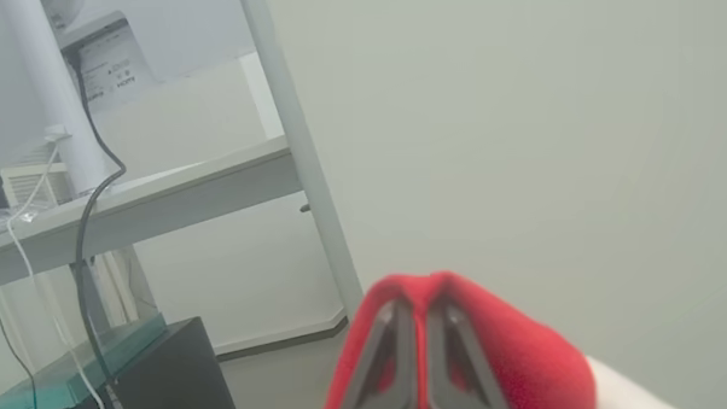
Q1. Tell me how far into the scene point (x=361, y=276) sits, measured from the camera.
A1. about 65.9 cm

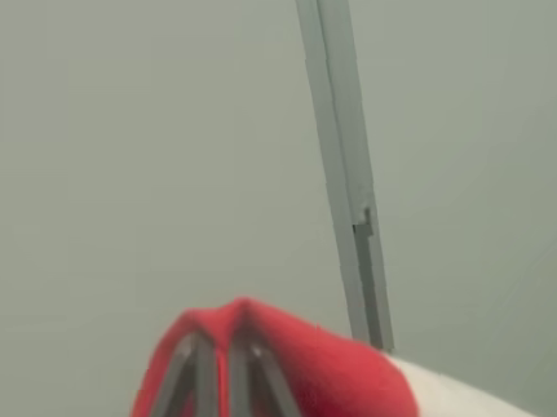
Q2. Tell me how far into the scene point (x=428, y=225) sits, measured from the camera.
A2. about 81.3 cm

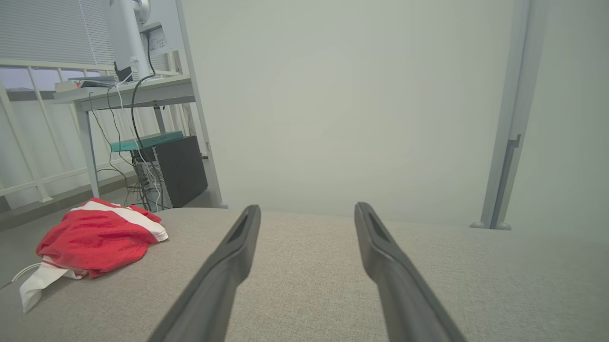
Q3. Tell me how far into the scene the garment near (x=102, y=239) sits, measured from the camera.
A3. about 38.8 cm

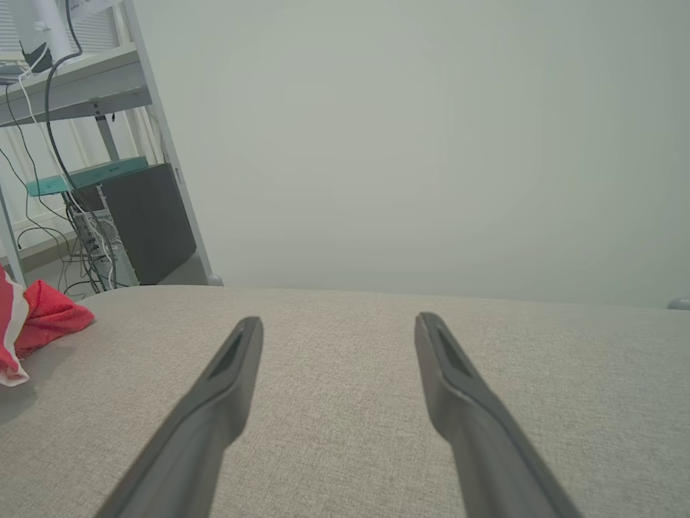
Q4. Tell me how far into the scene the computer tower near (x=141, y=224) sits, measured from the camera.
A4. about 154.7 cm

